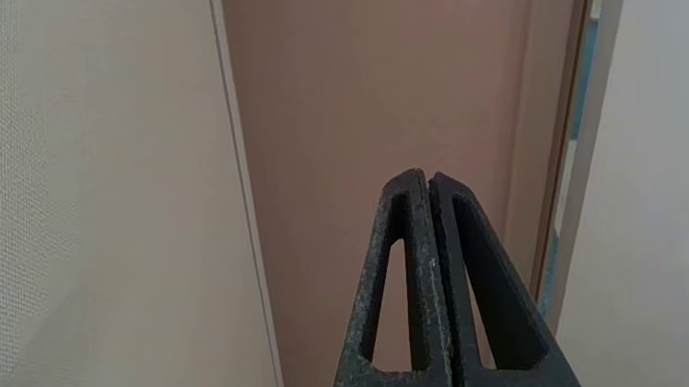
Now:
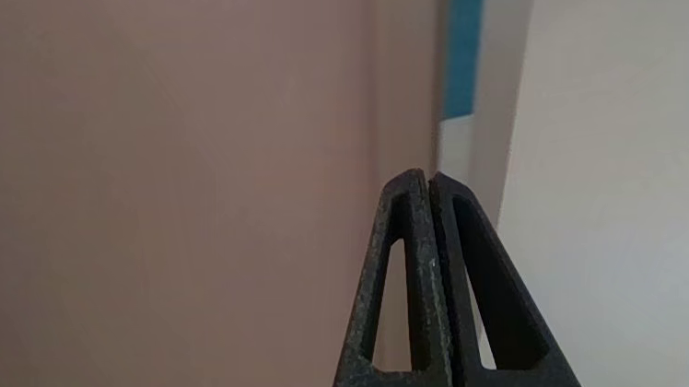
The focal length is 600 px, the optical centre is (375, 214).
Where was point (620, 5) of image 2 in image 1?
out of view
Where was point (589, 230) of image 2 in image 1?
out of view
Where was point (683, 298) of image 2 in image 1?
out of view
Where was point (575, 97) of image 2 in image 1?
out of view
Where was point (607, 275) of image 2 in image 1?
out of view
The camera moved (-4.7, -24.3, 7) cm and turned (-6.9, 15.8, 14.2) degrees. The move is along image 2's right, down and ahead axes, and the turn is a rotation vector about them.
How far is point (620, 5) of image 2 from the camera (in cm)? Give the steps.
In image 1: out of view, so can't triangulate
Depth ≈ 27.4 cm
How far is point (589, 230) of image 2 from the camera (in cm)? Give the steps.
In image 1: out of view, so can't triangulate
Depth ≈ 38.9 cm
